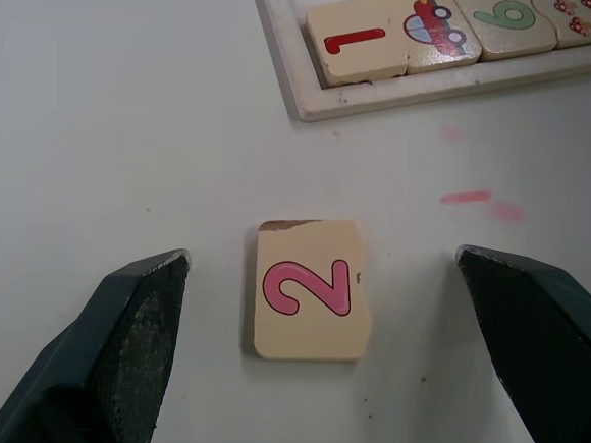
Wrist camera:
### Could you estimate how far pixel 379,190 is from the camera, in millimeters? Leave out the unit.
117

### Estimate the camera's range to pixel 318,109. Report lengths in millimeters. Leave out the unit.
126

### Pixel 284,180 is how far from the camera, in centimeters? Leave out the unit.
11.8

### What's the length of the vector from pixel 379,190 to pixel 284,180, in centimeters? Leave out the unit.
2.8

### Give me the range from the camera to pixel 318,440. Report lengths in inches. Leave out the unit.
3.5

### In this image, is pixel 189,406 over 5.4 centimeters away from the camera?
Yes.

